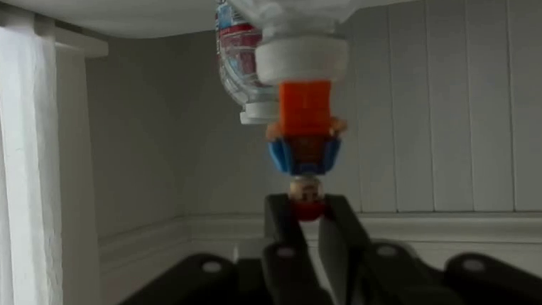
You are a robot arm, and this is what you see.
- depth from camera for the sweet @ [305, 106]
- Somewhere near 15.8 centimeters.
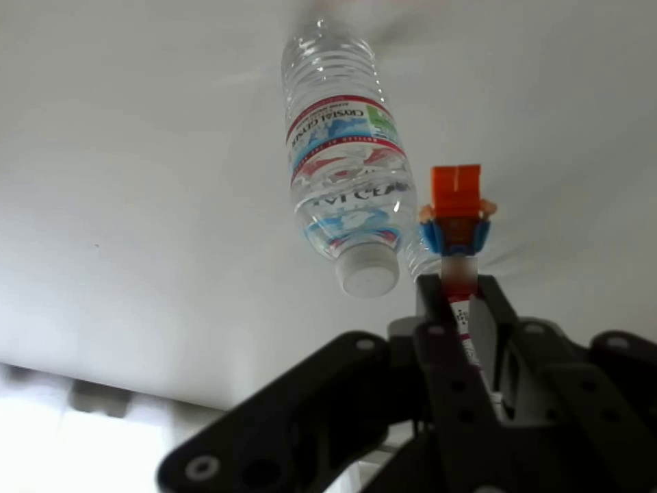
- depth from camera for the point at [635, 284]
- Somewhere near 59.4 centimeters.
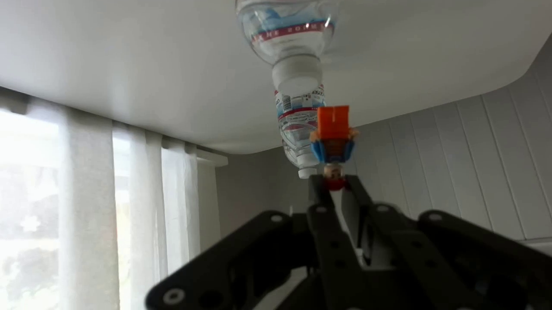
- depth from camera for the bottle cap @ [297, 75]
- Somewhere near 17.1 centimeters.
